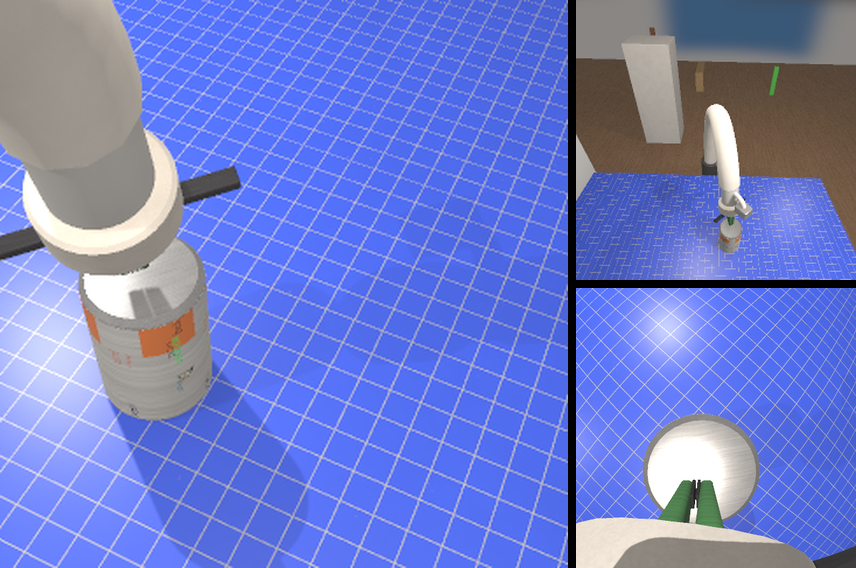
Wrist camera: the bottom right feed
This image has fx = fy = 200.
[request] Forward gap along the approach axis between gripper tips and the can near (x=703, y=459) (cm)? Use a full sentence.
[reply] Depth-wise, along the approach, the can near (x=703, y=459) lies in front of the fingers by 1.4 centimeters.
